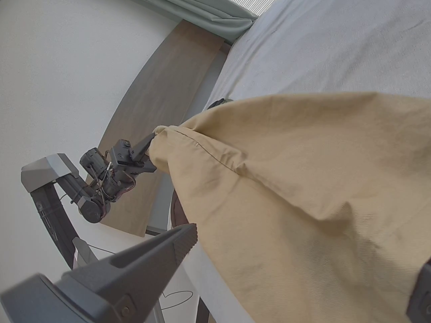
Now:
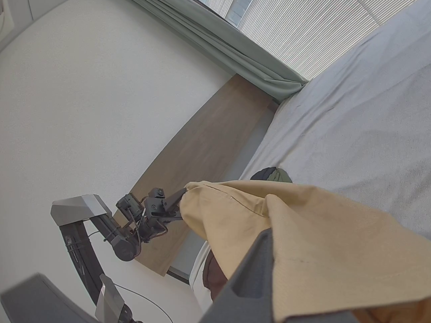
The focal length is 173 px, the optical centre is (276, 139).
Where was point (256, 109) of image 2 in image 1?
[207, 53]
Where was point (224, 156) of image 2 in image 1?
[179, 104]
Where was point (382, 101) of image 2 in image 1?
[319, 9]
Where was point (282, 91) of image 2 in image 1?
[231, 30]
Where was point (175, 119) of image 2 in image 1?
[124, 77]
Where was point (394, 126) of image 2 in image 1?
[327, 25]
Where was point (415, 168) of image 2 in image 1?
[345, 52]
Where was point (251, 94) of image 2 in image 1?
[200, 38]
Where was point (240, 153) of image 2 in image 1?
[196, 99]
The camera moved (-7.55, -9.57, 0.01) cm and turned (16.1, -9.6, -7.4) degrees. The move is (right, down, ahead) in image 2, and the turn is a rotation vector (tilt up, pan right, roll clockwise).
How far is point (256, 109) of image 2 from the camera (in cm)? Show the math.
Match in image 1: (207, 53)
Lens distortion: too large to triangulate
Depth by eye ≈ 138.7 cm
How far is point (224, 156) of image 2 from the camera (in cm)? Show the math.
Match in image 1: (179, 104)
Lens distortion: too large to triangulate
Depth by eye ≈ 110.5 cm
